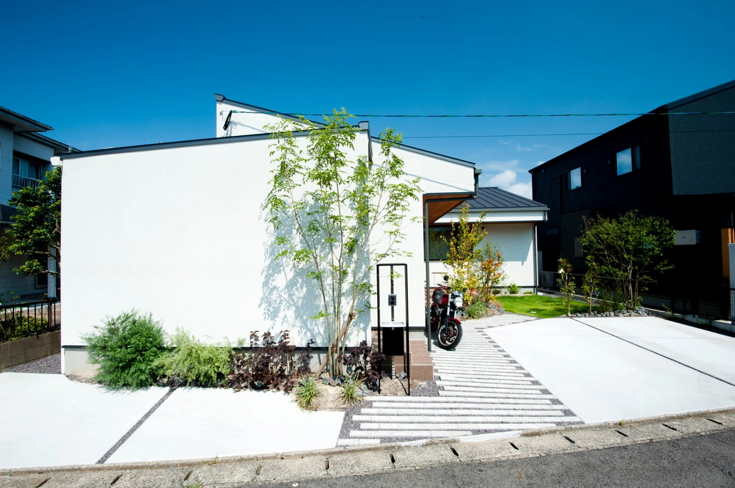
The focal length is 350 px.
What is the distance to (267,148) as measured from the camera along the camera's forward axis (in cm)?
496

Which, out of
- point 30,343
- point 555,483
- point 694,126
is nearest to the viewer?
point 555,483

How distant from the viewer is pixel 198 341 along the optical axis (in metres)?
4.80

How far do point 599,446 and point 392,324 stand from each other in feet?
7.54

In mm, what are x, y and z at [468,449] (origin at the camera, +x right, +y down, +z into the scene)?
(899, 1833, 3146)

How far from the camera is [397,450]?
3.14 metres

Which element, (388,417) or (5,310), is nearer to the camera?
(388,417)

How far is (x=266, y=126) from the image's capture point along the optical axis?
465 centimetres

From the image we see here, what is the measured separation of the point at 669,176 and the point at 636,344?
23.5 ft

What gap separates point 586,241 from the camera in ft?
29.2

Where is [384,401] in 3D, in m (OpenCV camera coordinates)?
(0.20, 1.81, 4.05)

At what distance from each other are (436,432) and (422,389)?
92 cm

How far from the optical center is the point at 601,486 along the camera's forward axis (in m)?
2.62

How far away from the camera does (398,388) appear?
436 centimetres

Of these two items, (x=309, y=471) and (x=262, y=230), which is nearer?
(x=309, y=471)

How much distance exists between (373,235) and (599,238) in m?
6.74

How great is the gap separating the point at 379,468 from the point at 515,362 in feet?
10.6

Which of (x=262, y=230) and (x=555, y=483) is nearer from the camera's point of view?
(x=555, y=483)

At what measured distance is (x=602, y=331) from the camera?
22.8 feet

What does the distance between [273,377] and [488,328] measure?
4884 mm

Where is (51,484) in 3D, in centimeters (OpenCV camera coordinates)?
(-248, 188, 277)

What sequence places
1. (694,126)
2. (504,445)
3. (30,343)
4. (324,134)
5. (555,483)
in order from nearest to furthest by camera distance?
(555,483) < (504,445) < (324,134) < (30,343) < (694,126)

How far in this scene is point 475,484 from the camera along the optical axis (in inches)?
104
